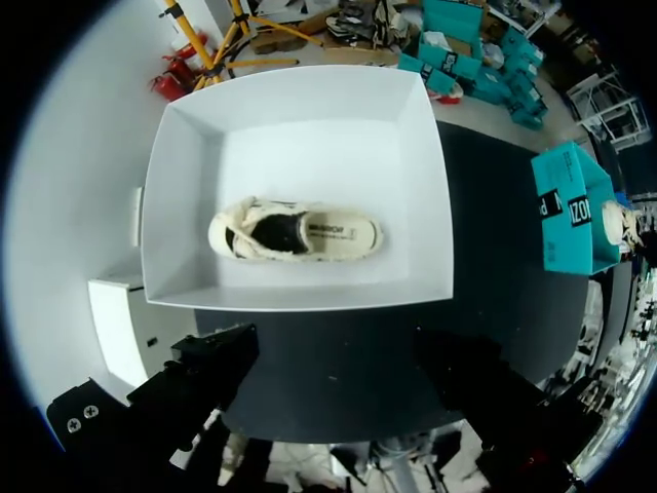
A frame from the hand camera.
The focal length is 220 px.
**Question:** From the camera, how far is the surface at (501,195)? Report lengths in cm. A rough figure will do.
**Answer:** 35 cm.

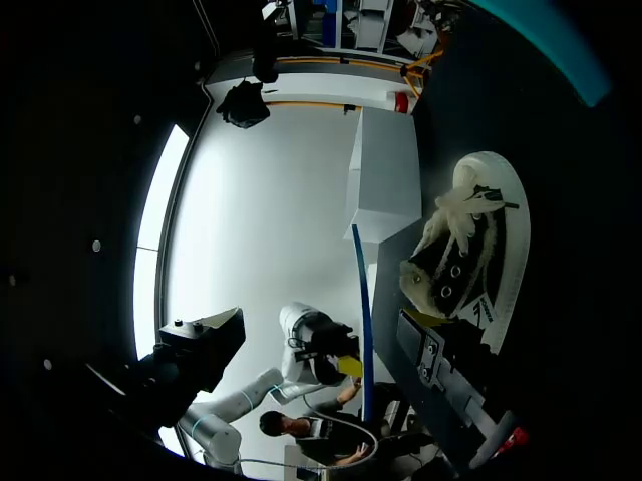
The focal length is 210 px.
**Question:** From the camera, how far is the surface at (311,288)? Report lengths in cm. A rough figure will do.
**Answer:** 164 cm.

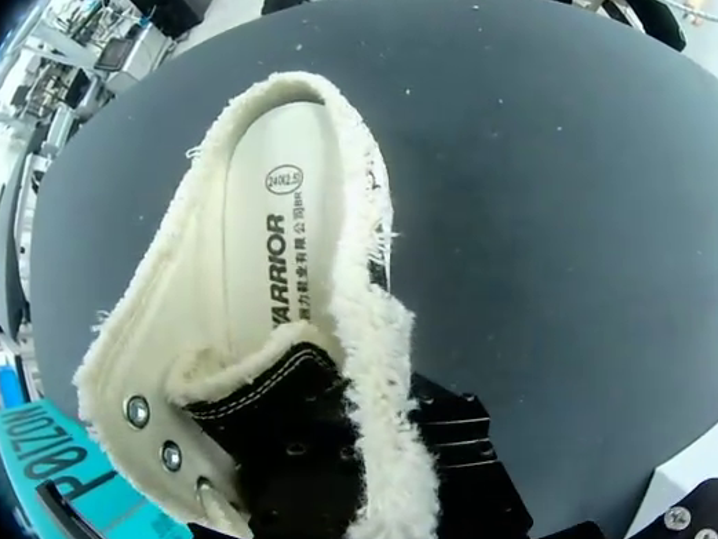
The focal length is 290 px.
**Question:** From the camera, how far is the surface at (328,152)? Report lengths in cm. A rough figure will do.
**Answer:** 10 cm.

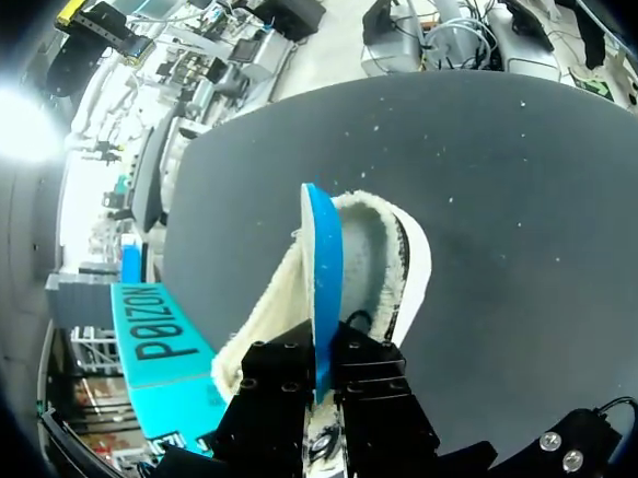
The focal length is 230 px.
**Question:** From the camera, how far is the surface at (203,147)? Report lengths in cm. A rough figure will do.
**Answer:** 42 cm.

